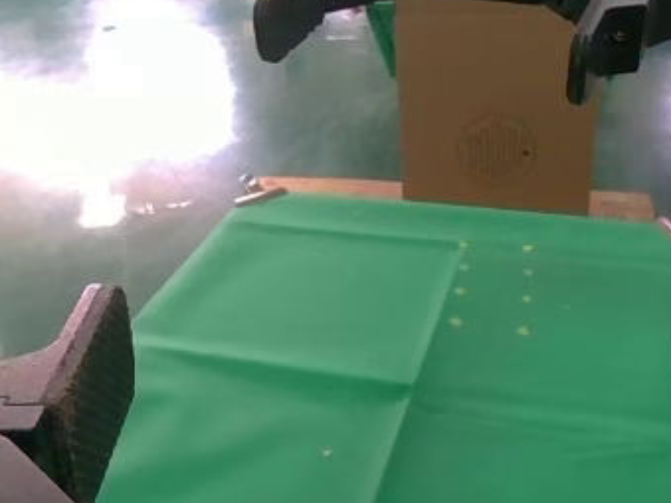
Verify: the tall brown box at (493, 157) has smaller depth from the camera than the spot at (24, 58). Answer yes or no. -> Yes.
